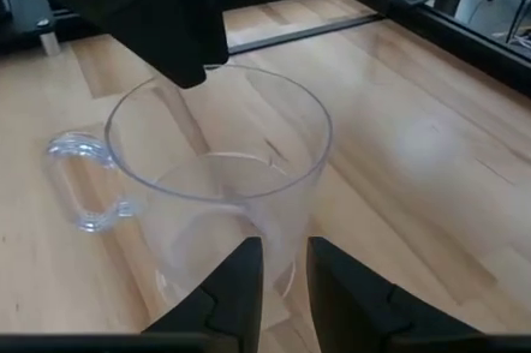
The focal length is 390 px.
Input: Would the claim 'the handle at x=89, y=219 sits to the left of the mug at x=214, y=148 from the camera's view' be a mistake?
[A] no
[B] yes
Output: A
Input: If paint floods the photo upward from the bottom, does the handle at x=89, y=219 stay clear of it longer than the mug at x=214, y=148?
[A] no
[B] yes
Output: A
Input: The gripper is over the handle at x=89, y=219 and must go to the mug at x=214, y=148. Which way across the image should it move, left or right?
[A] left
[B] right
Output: B
